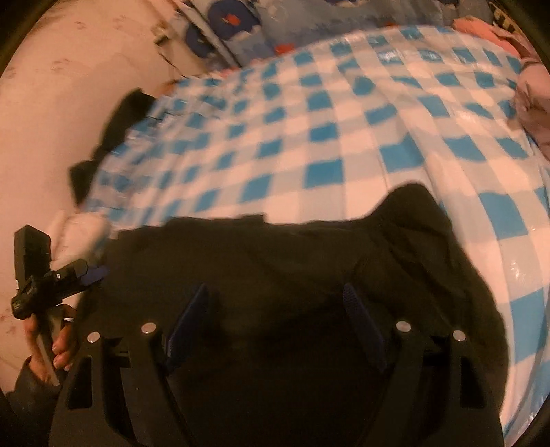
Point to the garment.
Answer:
(292, 268)

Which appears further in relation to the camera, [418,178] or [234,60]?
[234,60]

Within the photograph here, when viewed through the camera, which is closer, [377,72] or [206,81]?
[377,72]

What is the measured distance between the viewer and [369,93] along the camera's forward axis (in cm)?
32.3

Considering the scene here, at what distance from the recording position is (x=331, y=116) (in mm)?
363

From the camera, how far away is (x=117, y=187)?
1.735 feet

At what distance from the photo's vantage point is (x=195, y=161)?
51.7 cm

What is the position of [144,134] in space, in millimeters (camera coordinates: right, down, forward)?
(-461, -339, 577)

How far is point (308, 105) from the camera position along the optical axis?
0.409 metres

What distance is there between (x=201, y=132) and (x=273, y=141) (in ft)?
0.987

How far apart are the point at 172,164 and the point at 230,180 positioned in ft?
0.901

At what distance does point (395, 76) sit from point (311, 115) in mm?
213

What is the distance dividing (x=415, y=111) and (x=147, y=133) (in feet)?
2.515

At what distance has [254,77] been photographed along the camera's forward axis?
0.554m

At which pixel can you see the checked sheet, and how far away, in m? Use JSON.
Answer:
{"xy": [327, 131], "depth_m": 0.348}

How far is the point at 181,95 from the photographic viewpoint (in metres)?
0.605

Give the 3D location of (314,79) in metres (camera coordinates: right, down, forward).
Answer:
(0.093, -0.383, 0.427)

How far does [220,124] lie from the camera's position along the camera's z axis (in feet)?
1.799

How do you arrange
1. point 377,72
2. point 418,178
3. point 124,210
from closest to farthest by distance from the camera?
point 418,178 → point 377,72 → point 124,210
